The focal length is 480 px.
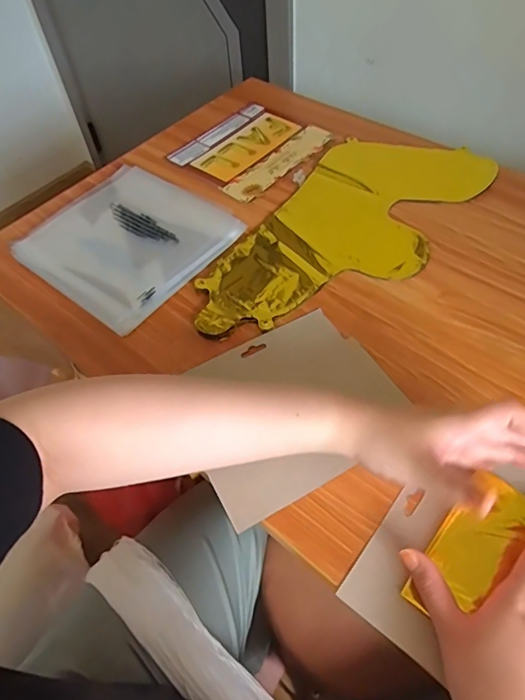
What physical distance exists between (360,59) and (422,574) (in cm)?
100.1

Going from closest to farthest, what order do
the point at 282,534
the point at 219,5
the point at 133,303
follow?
1. the point at 282,534
2. the point at 133,303
3. the point at 219,5

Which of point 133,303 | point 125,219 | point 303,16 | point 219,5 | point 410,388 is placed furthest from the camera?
point 219,5

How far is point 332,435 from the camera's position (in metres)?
0.35

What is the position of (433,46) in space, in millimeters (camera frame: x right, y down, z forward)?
(348, -618, 973)

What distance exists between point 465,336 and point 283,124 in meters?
0.44

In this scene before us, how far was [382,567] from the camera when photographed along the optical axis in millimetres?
361

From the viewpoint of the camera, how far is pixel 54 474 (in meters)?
0.33

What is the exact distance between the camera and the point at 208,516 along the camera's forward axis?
0.64 m

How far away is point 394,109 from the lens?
105.3 cm

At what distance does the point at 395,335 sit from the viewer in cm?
49.0

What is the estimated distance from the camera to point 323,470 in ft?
1.30

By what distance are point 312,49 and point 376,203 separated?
21.02 inches

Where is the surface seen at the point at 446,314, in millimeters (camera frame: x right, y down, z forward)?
(191, -37, 497)

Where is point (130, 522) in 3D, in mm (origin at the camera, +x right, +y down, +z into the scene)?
(-208, 270, 752)

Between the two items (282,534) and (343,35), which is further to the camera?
(343,35)

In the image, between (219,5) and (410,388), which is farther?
(219,5)

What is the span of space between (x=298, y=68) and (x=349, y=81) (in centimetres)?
11.9

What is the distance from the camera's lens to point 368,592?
352 mm

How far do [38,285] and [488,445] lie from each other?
49.4 cm

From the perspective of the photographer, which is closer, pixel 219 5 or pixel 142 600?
pixel 142 600

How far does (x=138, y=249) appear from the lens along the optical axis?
0.57 meters

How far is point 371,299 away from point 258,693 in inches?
16.91
